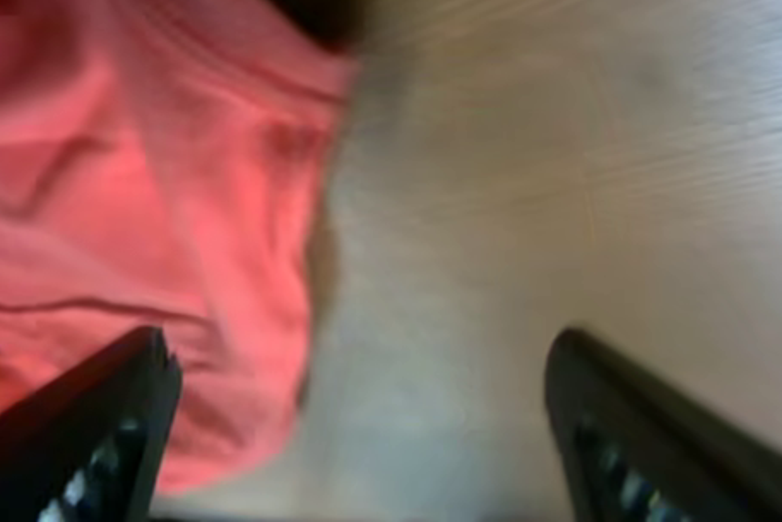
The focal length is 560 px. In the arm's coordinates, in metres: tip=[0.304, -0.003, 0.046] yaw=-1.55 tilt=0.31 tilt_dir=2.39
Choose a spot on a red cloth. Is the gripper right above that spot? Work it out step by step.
Red cloth: at (81, 103)
Going straight down, the gripper lands at: (416, 200)
Gap right in the picture: about -0.084 m
Gap up in the picture: about 0.023 m
Picture right, in the arm's axes = (cos(yaw), sin(yaw)) = (cos(-1.55), sin(-1.55)) = (0.021, -1.000)
Picture up, in the arm's axes = (-sin(yaw), cos(yaw)) = (1.000, 0.021)
Move = gap right * picture right + gap up * picture up = -0.084 * (0.021, -1.000) + 0.023 * (1.000, 0.021) = (0.021, 0.084) m
Goal = tip + move = (0.304, -0.003) + (0.021, 0.084) = (0.325, 0.081) m
Distance to move = sqrt(0.021^2 + 0.084^2) = 0.087 m
Lined up (within 0.02 m)? 0.087 >= 0.02, so no
